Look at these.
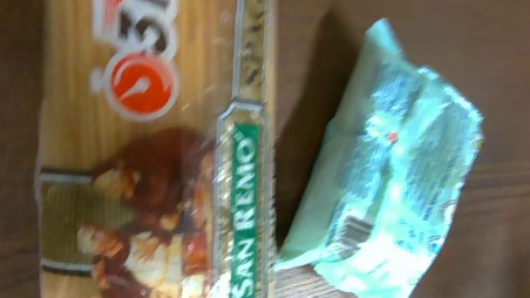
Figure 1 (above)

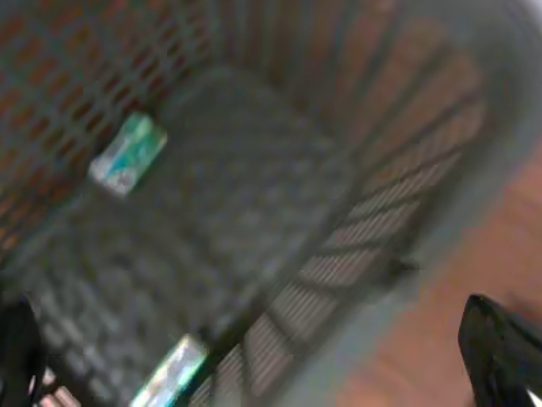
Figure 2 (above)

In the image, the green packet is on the left.
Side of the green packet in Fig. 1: right.
